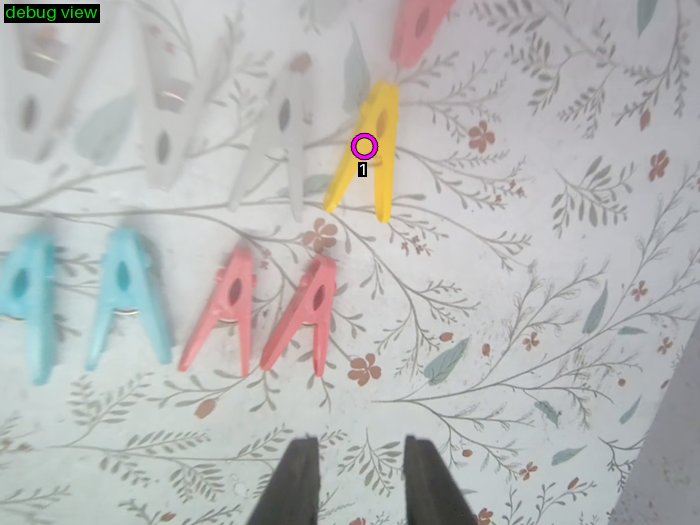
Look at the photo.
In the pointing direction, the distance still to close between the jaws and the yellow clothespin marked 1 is 10cm.
